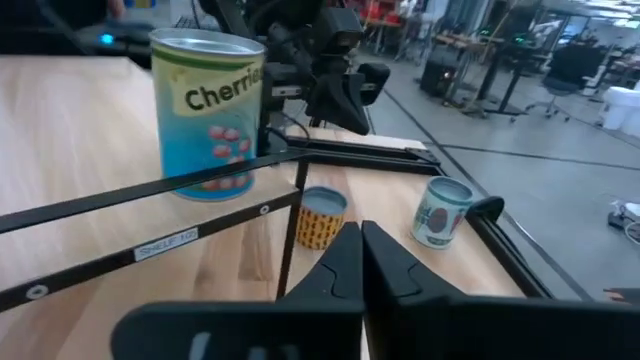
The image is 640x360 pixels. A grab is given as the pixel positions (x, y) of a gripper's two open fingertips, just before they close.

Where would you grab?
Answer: [[414, 194], [473, 218]]

